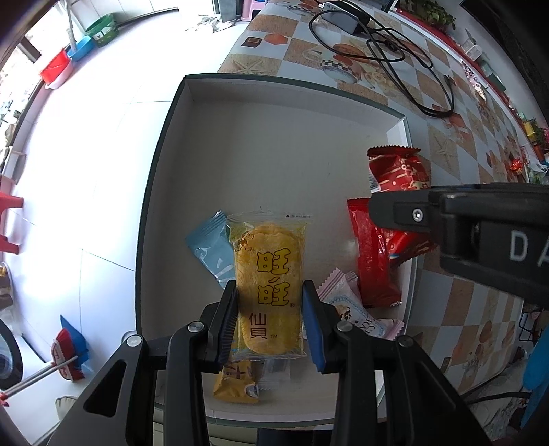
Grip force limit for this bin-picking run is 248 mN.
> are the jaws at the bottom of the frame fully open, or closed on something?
They're closed on a yellow packet.
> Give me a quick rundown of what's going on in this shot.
A black gripper is holding a yellow snack pack over a grey bin that has several other packets in it, including red, blue and pinkish-white ones. Another dark gripper-like part at the right is by a shiny red packet. The bin sits on a patterned tabletop, with a light tiled floor to the left.
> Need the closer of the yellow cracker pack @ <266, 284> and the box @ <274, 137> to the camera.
Of the two, the yellow cracker pack @ <266, 284> and the box @ <274, 137>, the one nearest the camera is the yellow cracker pack.
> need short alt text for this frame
Robot gripper holding a yellow snack over a bin
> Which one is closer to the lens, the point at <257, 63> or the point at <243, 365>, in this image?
Between the point at <257, 63> and the point at <243, 365>, the one more in the foreground is the point at <243, 365>.
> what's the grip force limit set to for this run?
248 mN
